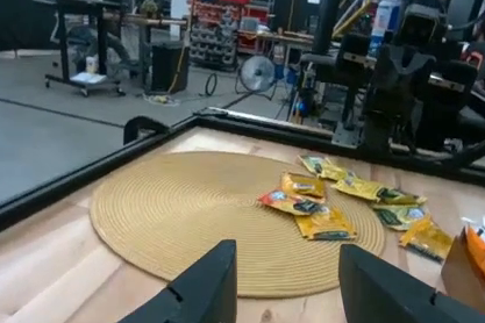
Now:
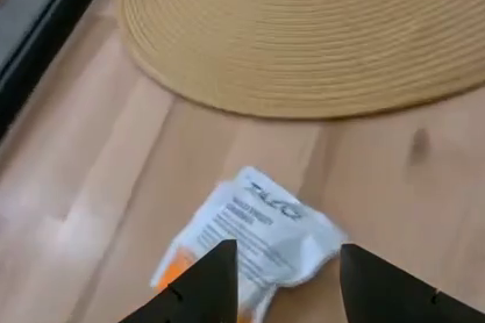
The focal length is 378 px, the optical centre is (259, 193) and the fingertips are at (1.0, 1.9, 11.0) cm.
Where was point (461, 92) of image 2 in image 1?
[288, 297]
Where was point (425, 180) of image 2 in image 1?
out of view
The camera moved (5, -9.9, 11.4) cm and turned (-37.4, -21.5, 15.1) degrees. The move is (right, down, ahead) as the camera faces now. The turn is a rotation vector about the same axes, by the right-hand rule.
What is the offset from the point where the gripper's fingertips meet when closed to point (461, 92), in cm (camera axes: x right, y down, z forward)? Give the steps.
Same point in image 1: (288, 297)
Lens distortion: small
With the camera's turn undone = (288, 297) rotated by (37.4, 21.5, -15.1) degrees = (447, 1)
Parallax in y = 1 - 92 = -91 px
Pixels from centre = 1 - 193 = -192 px
Depth = (focal length * move down - pixels from centre * move ahead) / parallax = (378 * (-9.9) - (-192) * 11.4) / (-91) = (-3742.2 - (-2188.8)) / (-91) = -1553.4 / (-91) = 17.1 cm
Right of the camera = (x - centre x) * depth / focal length = (461 - 259) * 17.1 / 378 = 9.1 cm
Down from the camera = (y - centre y) * depth / focal length = (92 - 193) * 17.1 / 378 = -4.6 cm
Offset = (right, down, depth) - fingertips = (9.1, -4.6, 17.1) - (1.0, 1.9, 11.0) = (8.1, -6.5, 6.1) cm
Between the fingers? no
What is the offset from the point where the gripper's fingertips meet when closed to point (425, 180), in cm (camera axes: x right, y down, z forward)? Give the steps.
Same point in image 1: out of view, so can't triangulate
Depth: about 16.0 cm
Right of the camera = (x - centre x) * depth / focal length = (425 - 259) * 16.0 / 378 = 7.0 cm
Down from the camera = (y - centre y) * depth / focal length = (180 - 193) * 16.0 / 378 = -0.6 cm
Offset = (right, down, depth) - fingertips = (7.0, -0.6, 16.0) - (1.0, 1.9, 11.0) = (6.0, -2.5, 5.0) cm
Between the fingers? no
